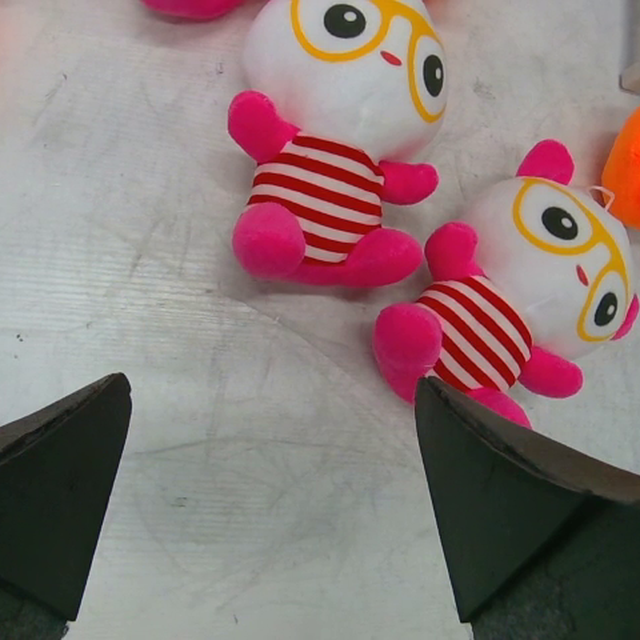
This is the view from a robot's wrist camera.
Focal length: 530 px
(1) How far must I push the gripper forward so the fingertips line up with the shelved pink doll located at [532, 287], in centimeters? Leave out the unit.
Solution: 12.5
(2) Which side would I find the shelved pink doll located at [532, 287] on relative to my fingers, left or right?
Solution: right
